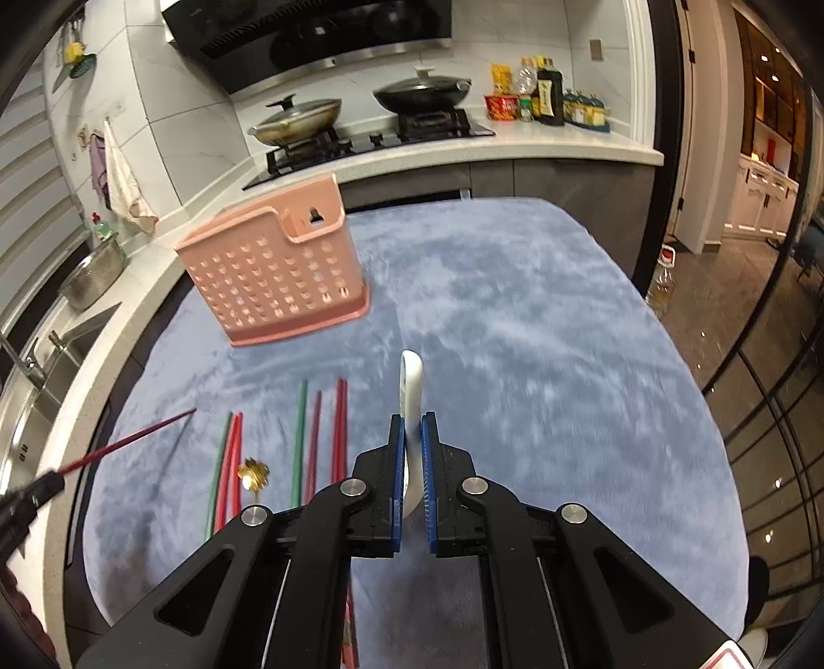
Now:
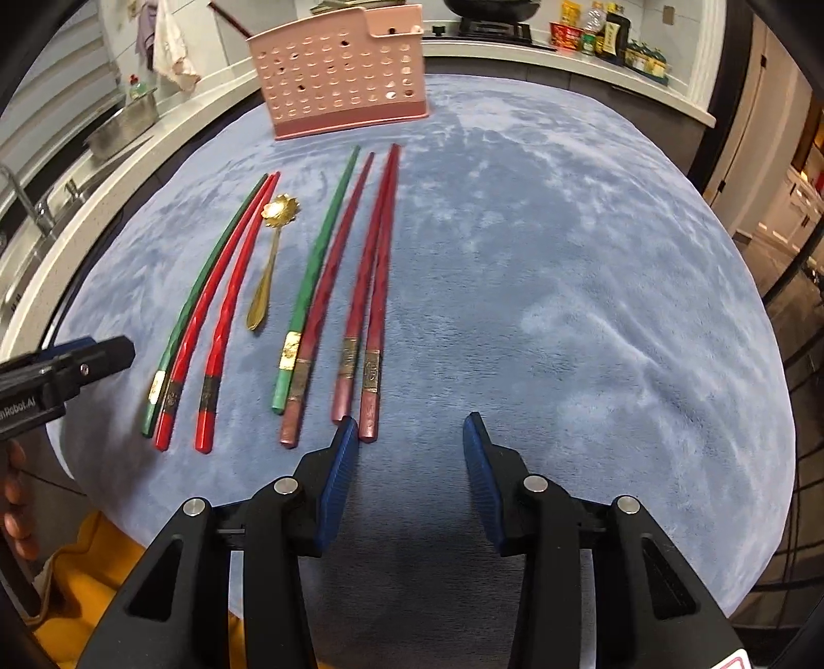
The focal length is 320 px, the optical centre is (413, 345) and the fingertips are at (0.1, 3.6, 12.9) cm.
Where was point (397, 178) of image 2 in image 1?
[346, 435]
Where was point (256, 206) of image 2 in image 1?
[231, 459]
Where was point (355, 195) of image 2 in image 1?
[312, 457]
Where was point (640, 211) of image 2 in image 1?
[582, 420]
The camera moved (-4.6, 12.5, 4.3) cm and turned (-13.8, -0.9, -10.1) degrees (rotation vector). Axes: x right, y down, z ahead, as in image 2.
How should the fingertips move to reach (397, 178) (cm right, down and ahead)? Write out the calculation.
Same point in image 1: (346, 435)
Lens distortion: too large to triangulate
Depth ≈ 21.4 cm
Right of the camera ≈ -1.2 cm
Down from the camera ≈ -12.4 cm
Offset = (right, down, depth) - fingertips = (-1.2, -12.4, 21.4) - (0.1, 3.6, 12.9) = (-1.3, -16.0, 8.5) cm
Would closing now pinch that exact spot? no
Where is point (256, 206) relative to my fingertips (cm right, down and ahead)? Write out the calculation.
Same point in image 1: (231, 459)
Lens distortion: too large to triangulate
Depth ≈ 22.0 cm
Right of the camera ≈ -12.8 cm
Down from the camera ≈ -11.4 cm
Offset = (right, down, depth) - fingertips = (-12.8, -11.4, 22.0) - (0.1, 3.6, 12.9) = (-12.9, -15.0, 9.1) cm
Would closing now pinch that exact spot? no
